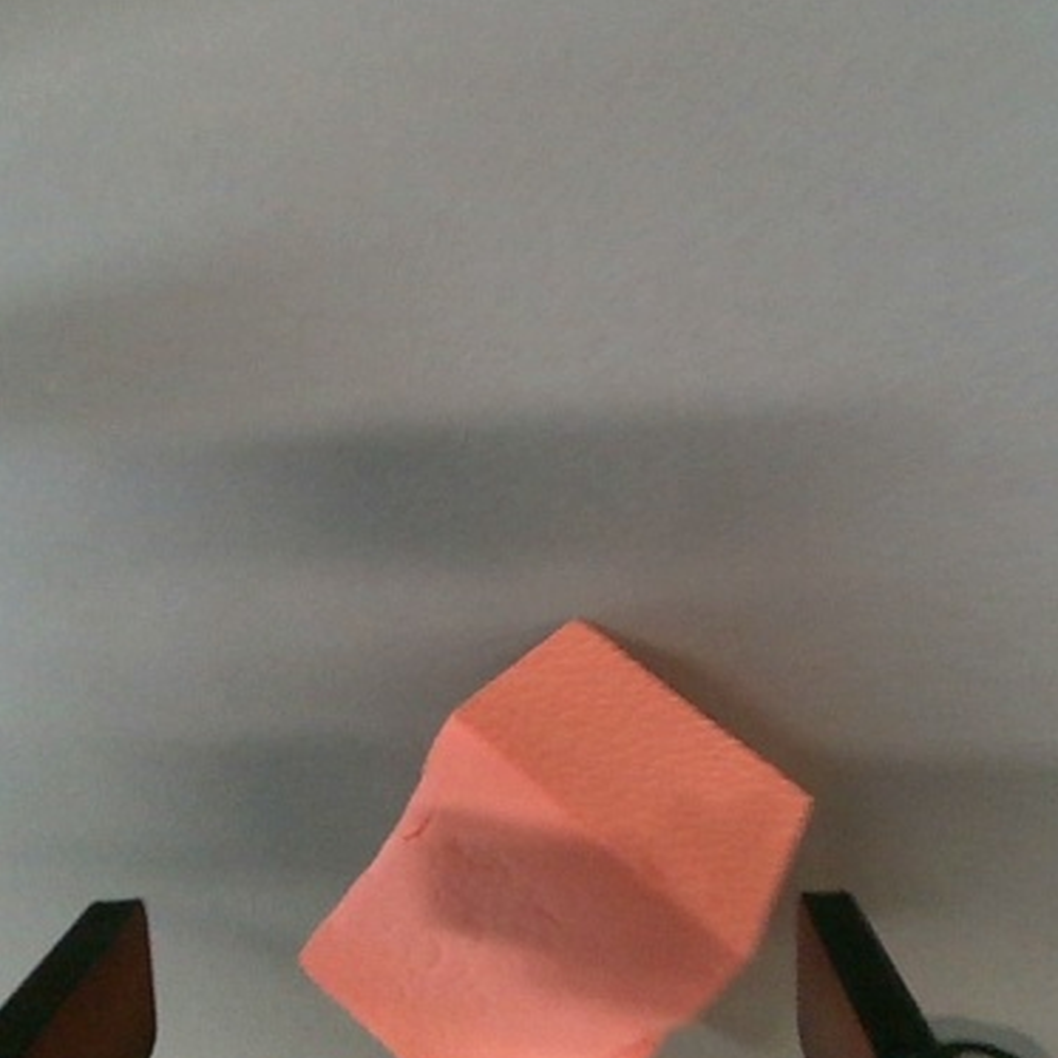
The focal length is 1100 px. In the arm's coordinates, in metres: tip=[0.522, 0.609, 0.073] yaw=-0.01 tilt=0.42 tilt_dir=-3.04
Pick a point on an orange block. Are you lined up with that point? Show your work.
Orange block: pixel (560, 920)
Going straight down, the gripper lands at: (535, 852)
Error right in the picture ≈ 0.005 m
Error up in the picture ≈ -0.011 m
Picture right, in the arm's axes = (cos(yaw), sin(yaw)) = (cos(-0.01), sin(-0.01)) = (1.000, -0.010)
Picture up, in the arm's axes = (-sin(yaw), cos(yaw)) = (0.010, 1.000)
Move = error right × picture right + error up × picture up = 0.005 × (1.000, -0.010) + (-0.011) × (0.010, 1.000) = (0.005, -0.011) m
Target = tip + move = (0.522, 0.609) + (0.005, -0.011) = (0.527, 0.598) m
Length of the move = √(0.005² + (-0.011)²) = 0.012 m
Lined up (within 0.02 m)? 0.012 < 0.02, so yes
